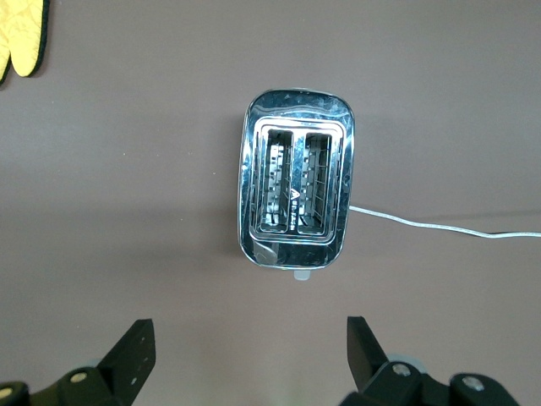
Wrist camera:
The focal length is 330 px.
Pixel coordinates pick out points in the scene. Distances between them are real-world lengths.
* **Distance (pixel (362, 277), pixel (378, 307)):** 74 mm
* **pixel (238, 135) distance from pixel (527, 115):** 551 mm
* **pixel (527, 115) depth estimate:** 619 mm
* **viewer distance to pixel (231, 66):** 599 mm
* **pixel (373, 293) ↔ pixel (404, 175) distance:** 242 mm
